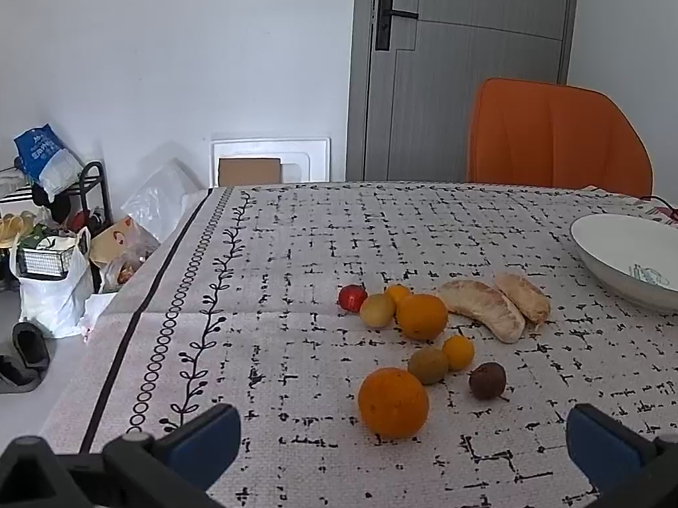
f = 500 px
With scissors working down from the picture's top, which of the small orange fruit seen at <394, 402> or the red fruit seen at <353, 294> do they reach first?
The red fruit
With 12 o'clock as straight ahead, which is closer to the direction of the white bowl seen at <656, 264> for a viewer in front of the camera looking back at it: 9 o'clock or 3 o'clock?
9 o'clock
